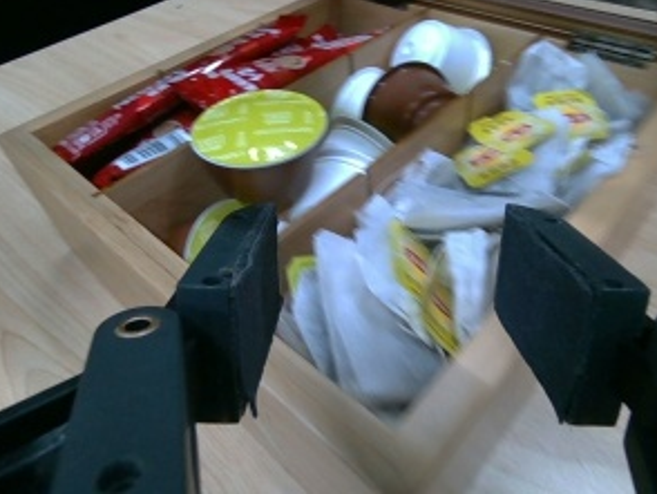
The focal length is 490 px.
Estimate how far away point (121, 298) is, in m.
0.221
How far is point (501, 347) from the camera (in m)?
0.121
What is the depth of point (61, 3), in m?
0.659
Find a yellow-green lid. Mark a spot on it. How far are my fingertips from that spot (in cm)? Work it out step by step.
Where the fingertips would meet: pixel (388, 253), depth ≈ 11.2 cm
Yellow-green lid: pixel (262, 126), depth ≈ 18.8 cm
Ahead = object depth − fingertip depth = 18.8 − 11.2 = 7.6 cm
Right of the fingertips ≈ -4.3 cm
Down from the fingertips ≈ -4.5 cm
Total distance = √(ahead² + right² + down²) = √(7.6² + (-4.3)² + (-4.5)²) = 9.8 cm
